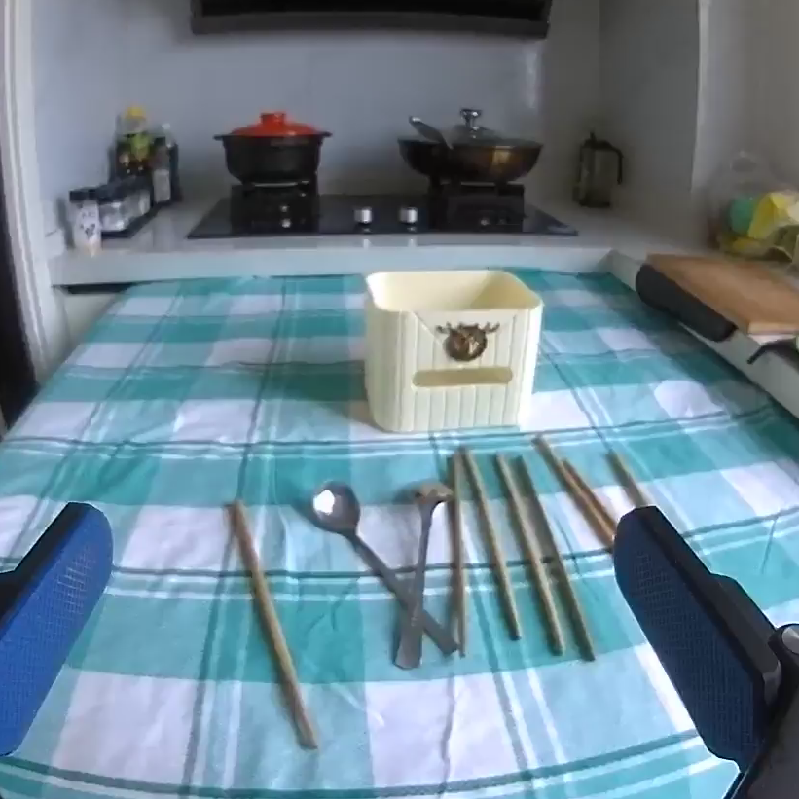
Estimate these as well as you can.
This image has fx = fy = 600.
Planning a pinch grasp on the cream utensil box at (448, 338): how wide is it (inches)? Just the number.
6.4
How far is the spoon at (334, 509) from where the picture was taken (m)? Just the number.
0.447
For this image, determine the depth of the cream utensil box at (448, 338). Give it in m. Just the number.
0.540
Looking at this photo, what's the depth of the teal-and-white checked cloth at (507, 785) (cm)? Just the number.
23.9
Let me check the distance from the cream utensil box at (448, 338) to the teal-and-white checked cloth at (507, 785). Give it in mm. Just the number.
379
